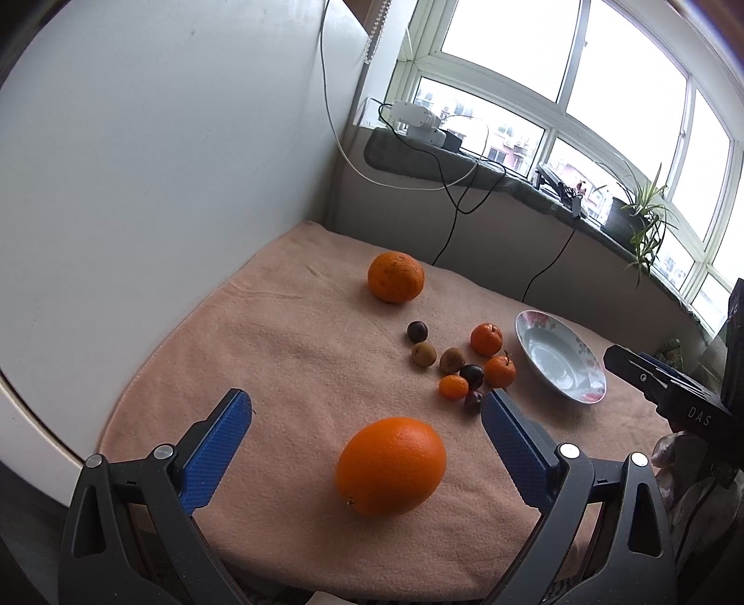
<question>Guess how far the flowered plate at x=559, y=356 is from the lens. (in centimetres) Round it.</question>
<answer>Its depth is about 36 cm.</answer>
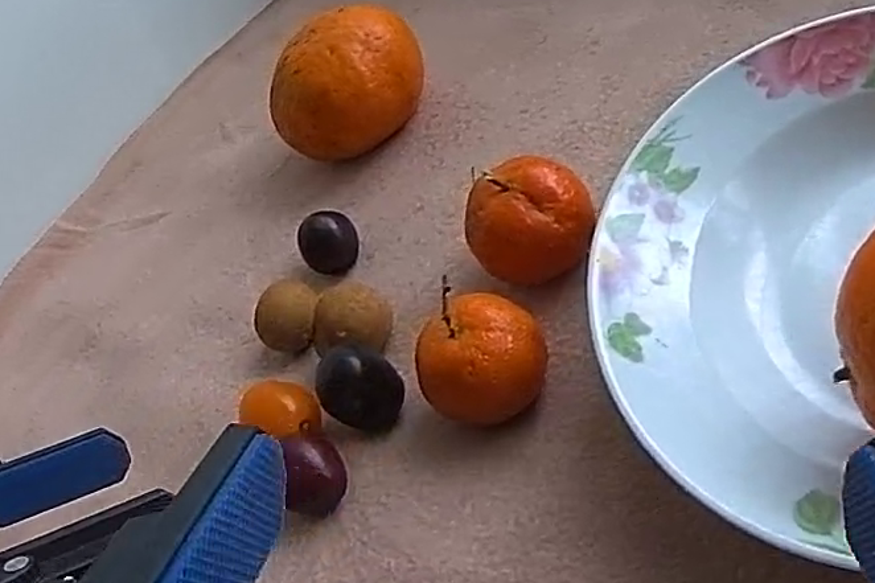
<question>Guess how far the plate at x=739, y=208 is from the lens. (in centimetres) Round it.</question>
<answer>Its depth is about 23 cm.</answer>
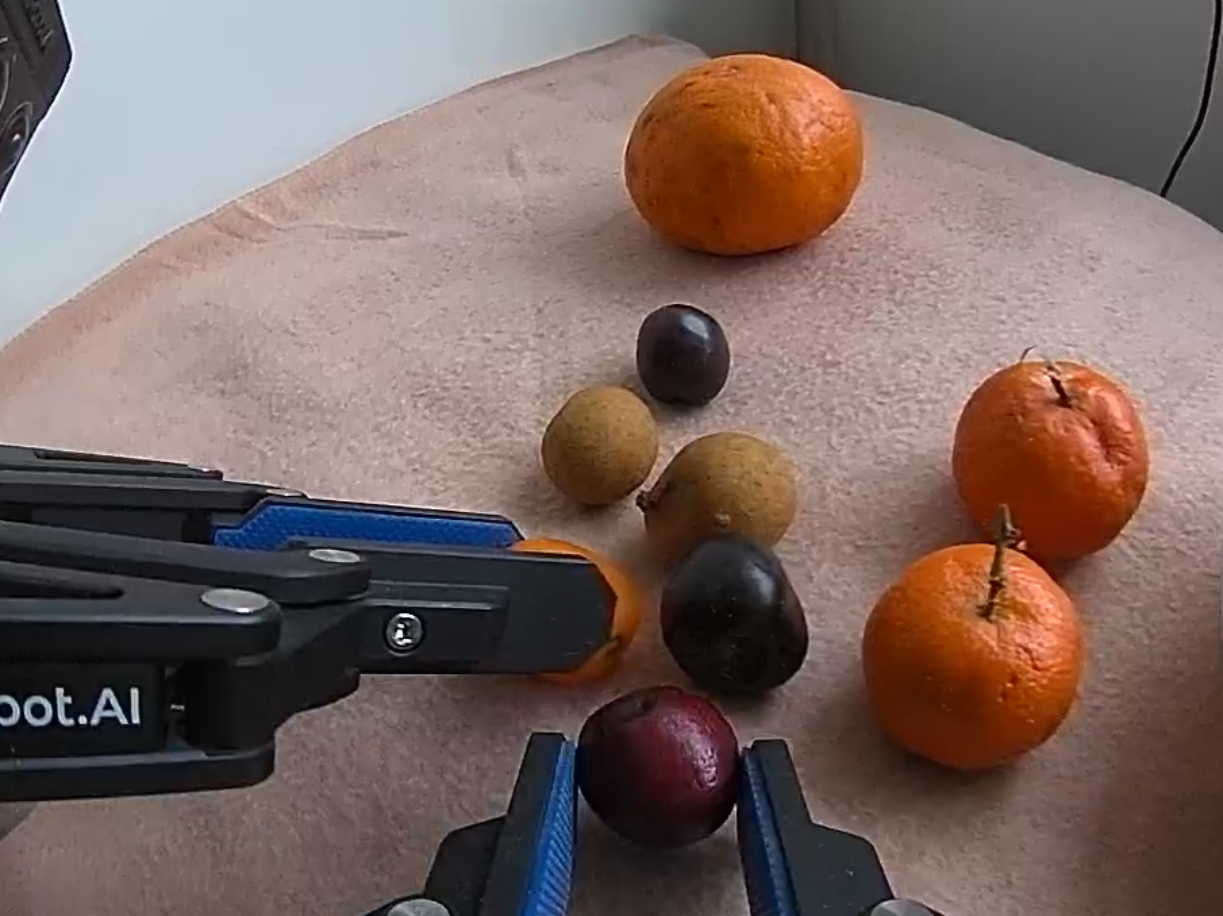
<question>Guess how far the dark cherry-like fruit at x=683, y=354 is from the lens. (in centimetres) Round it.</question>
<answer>Its depth is about 19 cm.</answer>
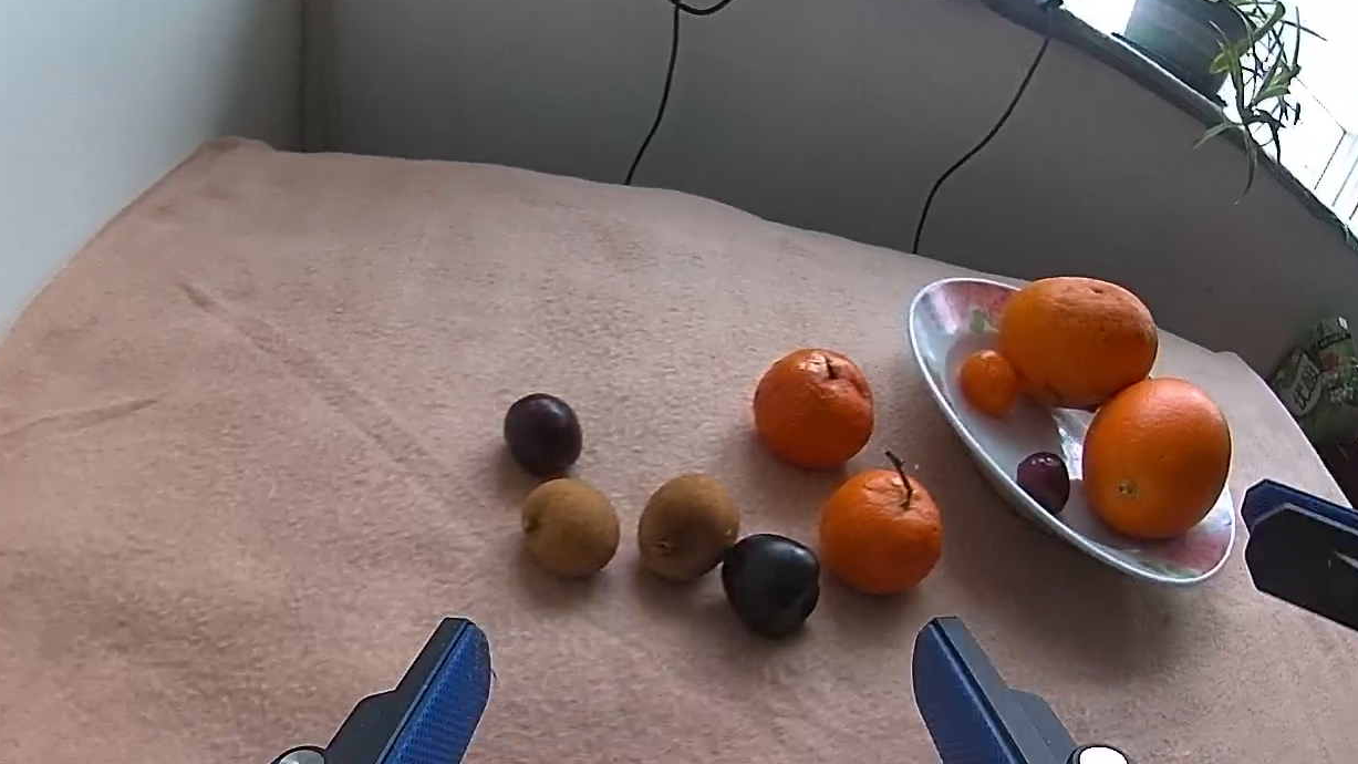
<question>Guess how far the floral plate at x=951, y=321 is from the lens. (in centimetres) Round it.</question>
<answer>Its depth is about 29 cm.</answer>
